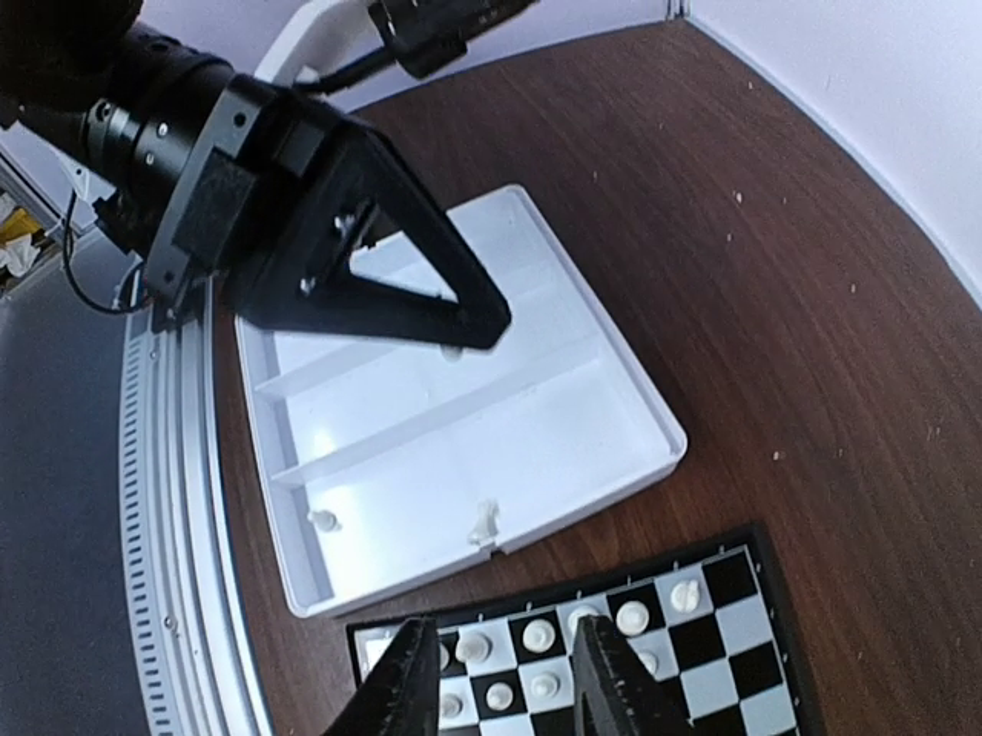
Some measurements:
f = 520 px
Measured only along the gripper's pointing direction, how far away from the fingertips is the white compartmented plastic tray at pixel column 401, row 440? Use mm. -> ~259 millimetres
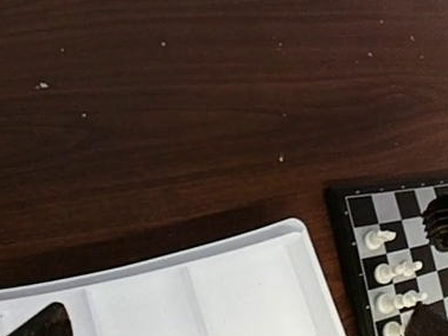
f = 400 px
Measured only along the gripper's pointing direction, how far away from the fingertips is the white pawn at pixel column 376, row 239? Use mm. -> ~216 millimetres
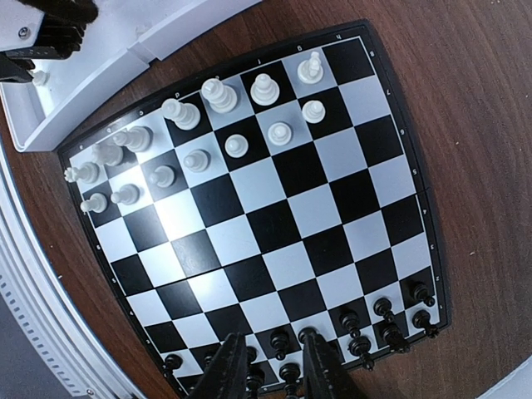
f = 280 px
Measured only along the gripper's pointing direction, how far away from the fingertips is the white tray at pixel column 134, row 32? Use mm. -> ~171 millimetres
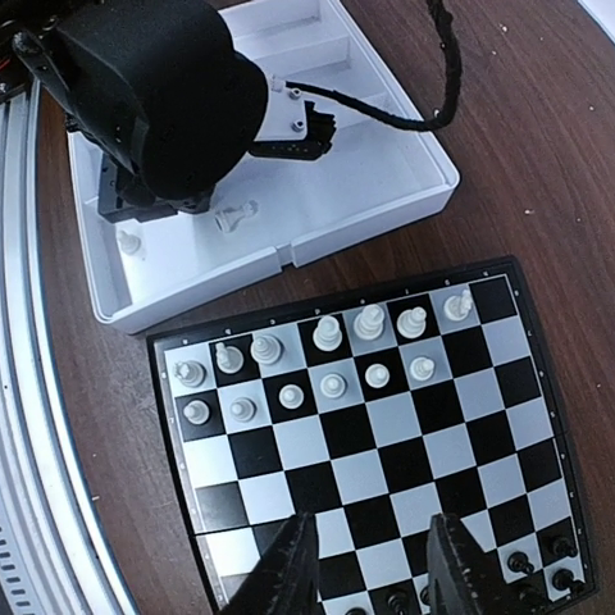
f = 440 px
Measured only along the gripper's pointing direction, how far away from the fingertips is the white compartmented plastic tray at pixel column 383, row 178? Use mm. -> ~293 millimetres
